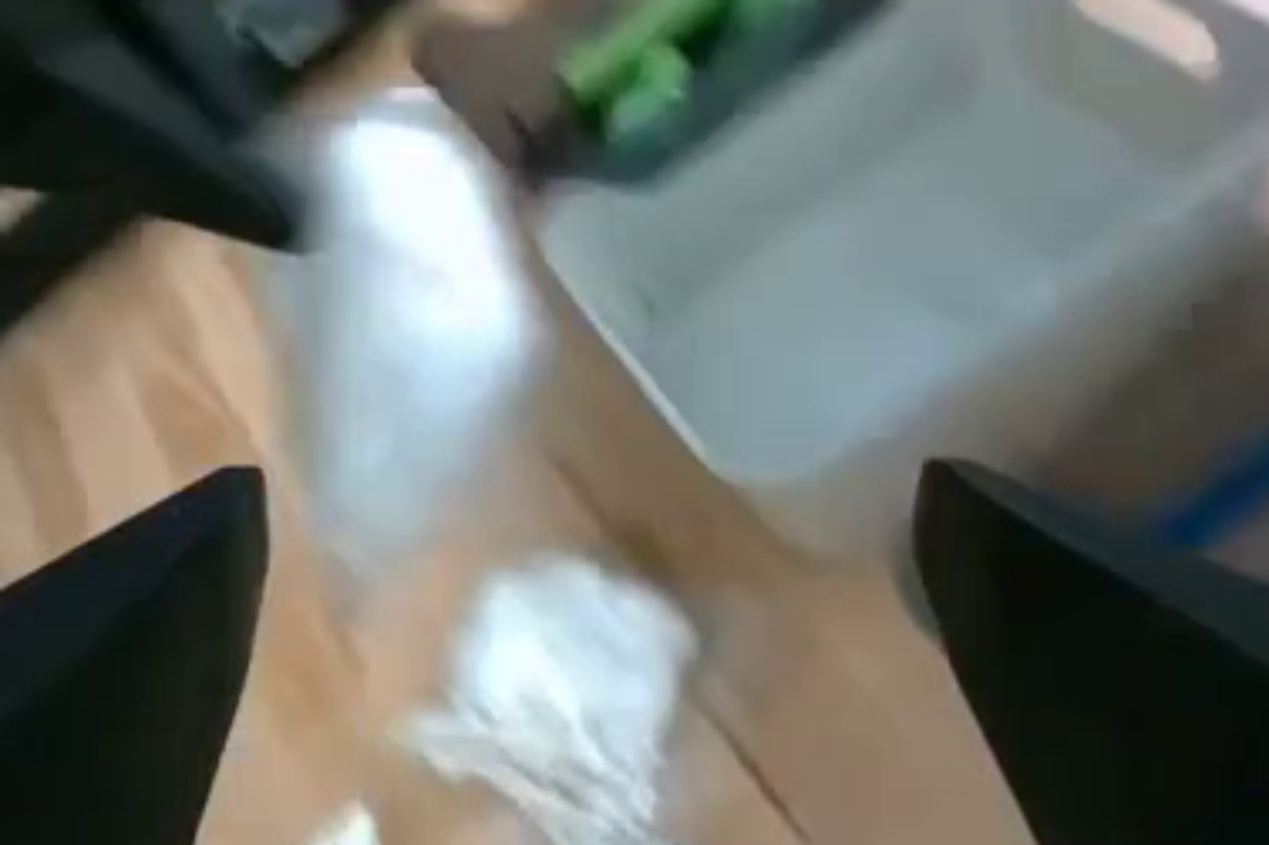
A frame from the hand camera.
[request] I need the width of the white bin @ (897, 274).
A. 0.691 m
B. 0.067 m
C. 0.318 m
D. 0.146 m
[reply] D
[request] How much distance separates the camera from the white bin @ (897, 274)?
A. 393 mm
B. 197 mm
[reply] A
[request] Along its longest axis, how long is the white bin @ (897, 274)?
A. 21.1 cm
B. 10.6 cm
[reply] A
